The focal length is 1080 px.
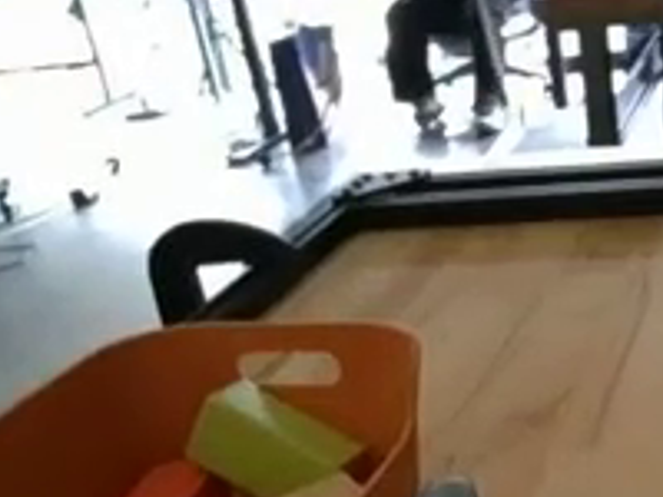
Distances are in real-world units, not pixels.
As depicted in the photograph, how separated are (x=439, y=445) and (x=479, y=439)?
1.6cm

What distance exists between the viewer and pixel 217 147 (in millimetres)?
3785

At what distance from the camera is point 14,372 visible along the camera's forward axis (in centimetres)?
257.5

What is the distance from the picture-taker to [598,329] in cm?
48.2

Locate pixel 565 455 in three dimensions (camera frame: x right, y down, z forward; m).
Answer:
(0.088, 0.079, 0.398)

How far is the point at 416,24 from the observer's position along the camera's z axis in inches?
125.73

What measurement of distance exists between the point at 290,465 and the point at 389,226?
11.87 inches

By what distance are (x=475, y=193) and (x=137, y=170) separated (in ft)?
10.61

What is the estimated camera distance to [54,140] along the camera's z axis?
383.8 centimetres

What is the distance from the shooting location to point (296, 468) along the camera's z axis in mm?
405

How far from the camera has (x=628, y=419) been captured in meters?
0.41

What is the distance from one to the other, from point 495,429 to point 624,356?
0.07 m

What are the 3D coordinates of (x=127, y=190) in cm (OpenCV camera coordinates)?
(-60.8, -17.2, 367.5)

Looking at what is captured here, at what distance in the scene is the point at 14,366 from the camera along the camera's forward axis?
2.61 metres

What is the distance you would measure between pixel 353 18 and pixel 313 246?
2.86m

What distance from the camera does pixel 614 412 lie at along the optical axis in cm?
41.6

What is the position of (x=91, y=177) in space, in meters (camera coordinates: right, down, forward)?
(-0.742, -0.220, 3.821)
